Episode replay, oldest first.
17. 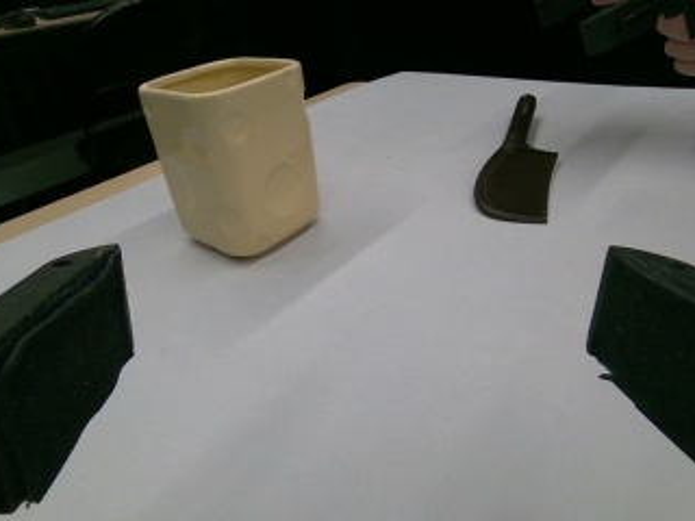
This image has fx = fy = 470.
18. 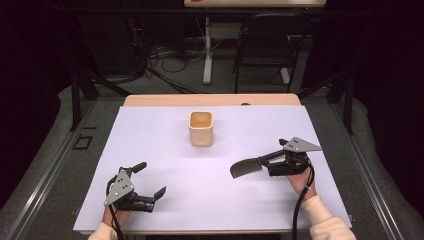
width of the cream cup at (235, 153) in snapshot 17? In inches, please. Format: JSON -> {"answer_in": 3.9}
